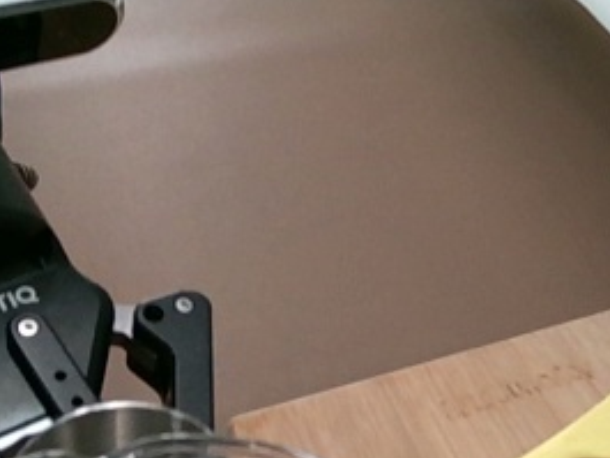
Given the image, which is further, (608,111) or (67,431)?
(608,111)

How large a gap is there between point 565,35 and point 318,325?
30.6cm

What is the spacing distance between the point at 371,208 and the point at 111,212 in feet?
0.454

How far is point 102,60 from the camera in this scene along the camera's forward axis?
578mm

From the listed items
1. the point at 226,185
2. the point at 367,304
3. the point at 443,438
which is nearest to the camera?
the point at 443,438

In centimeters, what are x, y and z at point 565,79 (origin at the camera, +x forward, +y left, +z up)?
(56.9, -16.1, 9.3)

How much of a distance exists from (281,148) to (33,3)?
0.305m

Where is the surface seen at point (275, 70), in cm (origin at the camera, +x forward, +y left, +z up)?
(57.1, 2.0, 10.1)

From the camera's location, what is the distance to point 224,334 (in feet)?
1.345

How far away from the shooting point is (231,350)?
1.322 feet

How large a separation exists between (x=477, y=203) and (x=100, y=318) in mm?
281

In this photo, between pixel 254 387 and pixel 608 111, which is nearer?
pixel 254 387

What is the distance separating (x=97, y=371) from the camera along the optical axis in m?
0.238

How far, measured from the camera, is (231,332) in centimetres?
41.1

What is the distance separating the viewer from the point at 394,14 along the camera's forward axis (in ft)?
2.046

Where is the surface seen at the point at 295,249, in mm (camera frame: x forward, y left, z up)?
(452, 5, -11)

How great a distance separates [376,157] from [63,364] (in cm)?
30.7

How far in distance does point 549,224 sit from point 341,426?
0.592 feet

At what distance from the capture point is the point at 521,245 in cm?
45.8

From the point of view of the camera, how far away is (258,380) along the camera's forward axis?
1.282 feet

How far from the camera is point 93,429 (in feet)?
0.618

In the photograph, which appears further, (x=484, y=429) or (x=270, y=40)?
(x=270, y=40)

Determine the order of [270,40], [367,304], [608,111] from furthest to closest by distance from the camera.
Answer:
[270,40] → [608,111] → [367,304]
